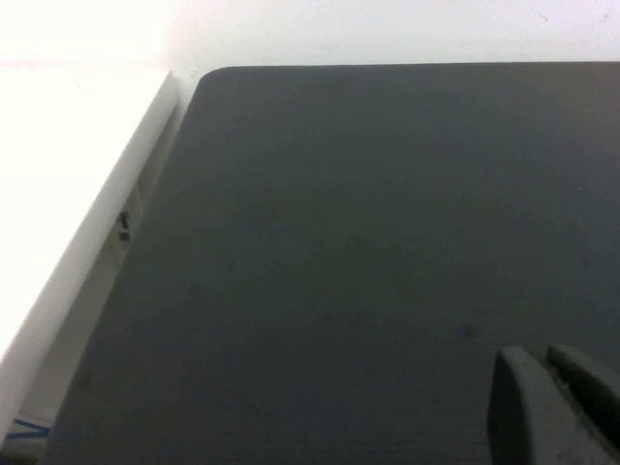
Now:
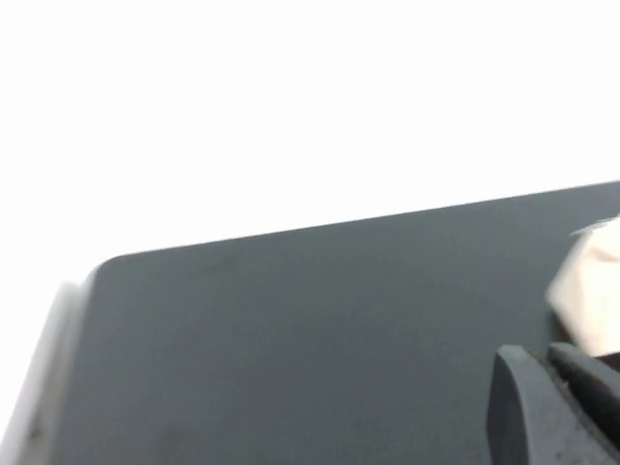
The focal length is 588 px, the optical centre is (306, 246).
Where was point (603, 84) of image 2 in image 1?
out of view
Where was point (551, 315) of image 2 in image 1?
out of view
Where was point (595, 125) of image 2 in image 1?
out of view
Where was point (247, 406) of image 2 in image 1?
[367, 190]
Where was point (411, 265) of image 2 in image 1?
[559, 103]
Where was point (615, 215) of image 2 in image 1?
out of view
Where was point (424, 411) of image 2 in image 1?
[561, 221]
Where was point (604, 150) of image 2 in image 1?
out of view
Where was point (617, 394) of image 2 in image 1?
on the gripper
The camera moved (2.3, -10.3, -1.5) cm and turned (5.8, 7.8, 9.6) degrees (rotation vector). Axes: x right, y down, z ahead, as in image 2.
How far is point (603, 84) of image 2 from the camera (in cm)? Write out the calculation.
Same point in image 1: out of view, so can't triangulate
Estimated depth ≈ 57.7 cm
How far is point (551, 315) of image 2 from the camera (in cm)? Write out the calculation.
Same point in image 1: out of view, so can't triangulate
Estimated depth ≈ 44.2 cm
